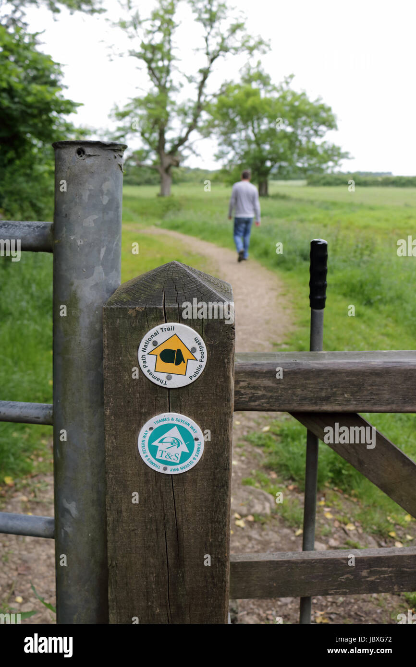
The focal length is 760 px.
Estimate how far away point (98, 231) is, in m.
0.870
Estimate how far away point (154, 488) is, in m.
0.878
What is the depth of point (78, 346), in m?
0.892
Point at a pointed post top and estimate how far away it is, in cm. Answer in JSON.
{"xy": [169, 288], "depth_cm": 83.9}
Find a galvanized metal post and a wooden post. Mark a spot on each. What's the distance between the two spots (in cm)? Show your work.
Galvanized metal post: pixel (83, 368), depth ≈ 89.9 cm
Wooden post: pixel (157, 501), depth ≈ 88.4 cm
Gap across the image ≈ 17.7 cm
Depth gap = 89.9 - 88.4 = 1.5 cm
Straight-line distance = sqrt(gap across the image^2 + depth gap^2) = sqrt(17.7^2 + 1.5^2) = 17.8 cm
